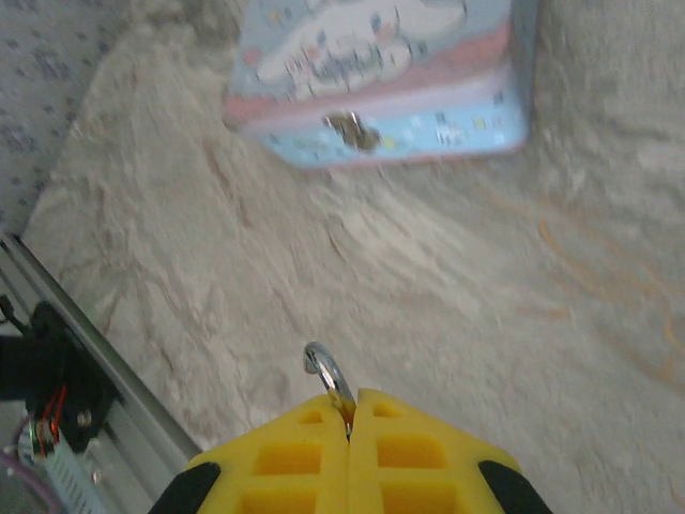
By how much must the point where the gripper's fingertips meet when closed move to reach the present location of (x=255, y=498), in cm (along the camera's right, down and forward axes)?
(-1.4, -0.1, -3.4)

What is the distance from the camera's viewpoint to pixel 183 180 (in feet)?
1.310

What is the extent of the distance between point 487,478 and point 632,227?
0.186m

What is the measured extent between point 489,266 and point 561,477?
10.5 cm

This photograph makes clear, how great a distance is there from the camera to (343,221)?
28.7cm

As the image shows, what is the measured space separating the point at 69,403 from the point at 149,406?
0.103 metres

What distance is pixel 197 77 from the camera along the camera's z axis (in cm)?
42.7

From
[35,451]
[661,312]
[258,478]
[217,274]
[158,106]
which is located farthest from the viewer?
[158,106]

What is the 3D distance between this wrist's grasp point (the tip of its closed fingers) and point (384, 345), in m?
0.159

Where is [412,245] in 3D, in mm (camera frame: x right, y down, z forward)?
(41, -6, 255)

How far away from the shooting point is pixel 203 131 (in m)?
0.399

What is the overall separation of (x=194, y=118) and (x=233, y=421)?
0.288 meters

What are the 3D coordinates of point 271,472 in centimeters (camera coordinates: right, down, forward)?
(-1.3, 3.8, 7.3)

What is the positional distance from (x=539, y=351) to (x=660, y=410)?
0.168 feet

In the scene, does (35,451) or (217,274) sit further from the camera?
(35,451)

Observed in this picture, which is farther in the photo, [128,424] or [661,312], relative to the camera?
[128,424]

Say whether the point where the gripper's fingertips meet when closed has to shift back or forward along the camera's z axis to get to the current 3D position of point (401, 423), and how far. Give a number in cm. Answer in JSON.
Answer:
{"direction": "back", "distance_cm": 1.8}

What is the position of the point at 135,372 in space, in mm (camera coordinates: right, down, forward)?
(-187, 103, 371)

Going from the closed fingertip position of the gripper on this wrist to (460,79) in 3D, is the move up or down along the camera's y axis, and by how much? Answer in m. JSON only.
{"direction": "up", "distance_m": 0.111}

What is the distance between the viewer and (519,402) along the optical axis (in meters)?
0.205

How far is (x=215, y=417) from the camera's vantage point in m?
0.309

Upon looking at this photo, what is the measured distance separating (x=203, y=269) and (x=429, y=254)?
20.0 cm

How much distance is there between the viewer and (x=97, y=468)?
0.364 meters

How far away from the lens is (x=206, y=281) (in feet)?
1.144

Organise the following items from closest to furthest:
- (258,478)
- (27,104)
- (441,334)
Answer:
(258,478)
(441,334)
(27,104)

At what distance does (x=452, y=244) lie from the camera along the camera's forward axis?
0.241 meters

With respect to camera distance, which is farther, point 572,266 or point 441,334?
point 441,334
